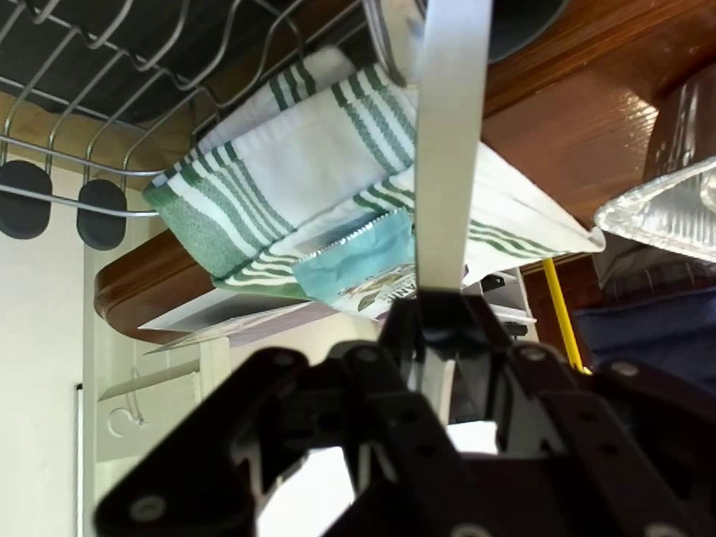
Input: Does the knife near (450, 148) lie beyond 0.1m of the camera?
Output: Yes
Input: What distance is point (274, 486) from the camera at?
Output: Seen from the camera, point (274, 486) lies at a depth of 10.3cm.
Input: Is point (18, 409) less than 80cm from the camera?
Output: No
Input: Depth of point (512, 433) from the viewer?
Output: Seen from the camera, point (512, 433) lies at a depth of 11.6cm.
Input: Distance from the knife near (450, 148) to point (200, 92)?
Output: distance from point (200, 92) to the knife near (450, 148) is roughly 31.3cm
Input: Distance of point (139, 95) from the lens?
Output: Point (139, 95) appears at a camera distance of 40.4cm.
